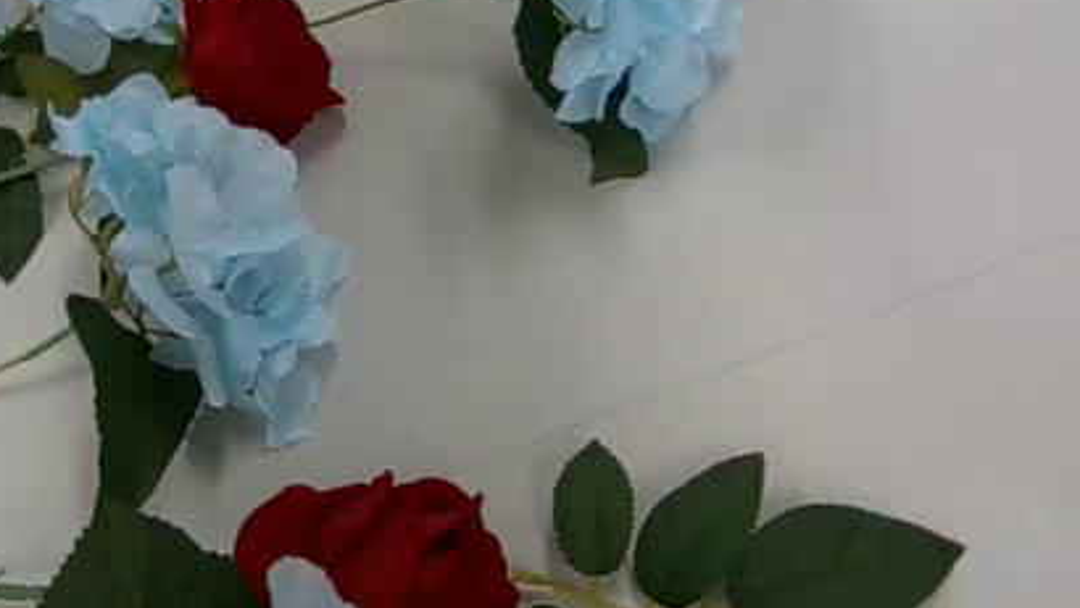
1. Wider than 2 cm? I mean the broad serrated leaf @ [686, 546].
yes
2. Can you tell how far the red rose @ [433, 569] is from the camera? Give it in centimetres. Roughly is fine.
about 32 cm
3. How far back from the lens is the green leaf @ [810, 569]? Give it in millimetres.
about 325 mm
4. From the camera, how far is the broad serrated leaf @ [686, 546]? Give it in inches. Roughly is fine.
about 14 in
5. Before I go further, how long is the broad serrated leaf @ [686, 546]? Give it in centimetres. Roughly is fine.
about 6 cm
